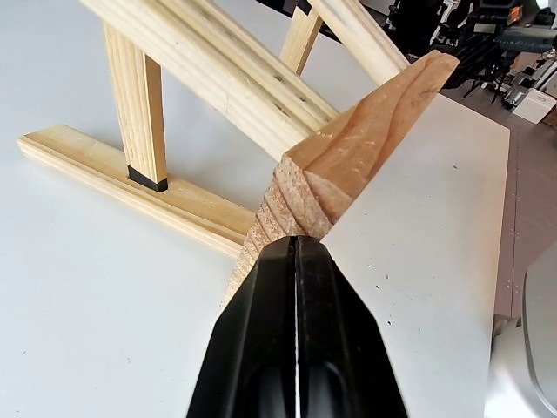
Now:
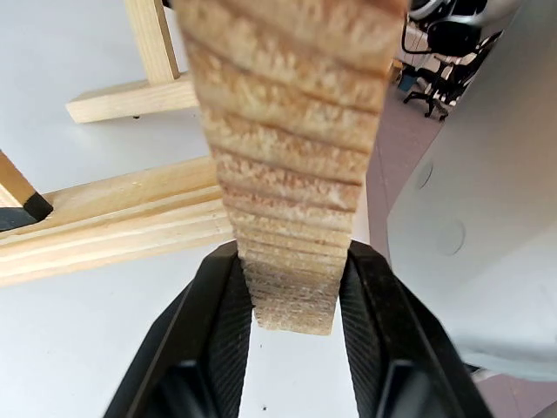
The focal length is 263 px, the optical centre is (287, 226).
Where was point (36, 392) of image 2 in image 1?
[200, 302]
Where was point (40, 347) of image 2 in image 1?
[208, 272]
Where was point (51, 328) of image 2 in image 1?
[218, 262]
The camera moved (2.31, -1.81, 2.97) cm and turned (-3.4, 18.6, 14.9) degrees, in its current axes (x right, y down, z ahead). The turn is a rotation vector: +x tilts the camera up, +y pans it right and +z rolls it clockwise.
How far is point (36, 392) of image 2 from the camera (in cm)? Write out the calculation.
In image 1: (200, 302)
Lens distortion: small
Corrected for the turn = (200, 302) rotated by (3.4, -18.6, -14.9) degrees = (120, 331)
Shift in x = 120 − 36 = 84 px
Pixels from centre = 120 − 287 = -167 px
Depth = (focal length × move right − pixels from centre × move ahead) / shift = (263 × 2.31 − (-167) × 2.97) / 84 = (607.53 − (-495.99)) / 84 = 1103.52 / 84 = 13.1 cm
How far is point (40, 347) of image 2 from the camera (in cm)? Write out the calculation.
In image 1: (208, 272)
Lens distortion: small
Corrected for the turn = (208, 272) rotated by (3.4, -18.6, -14.9) degrees = (119, 296)
Shift in x = 119 − 40 = 79 px
Pixels from centre = 119 − 287 = -168 px
Depth = (focal length × move right − pixels from centre × move ahead) / shift = (263 × 2.31 − (-168) × 2.97) / 79 = (607.53 − (-498.96)) / 79 = 1106.49 / 79 = 14.0 cm
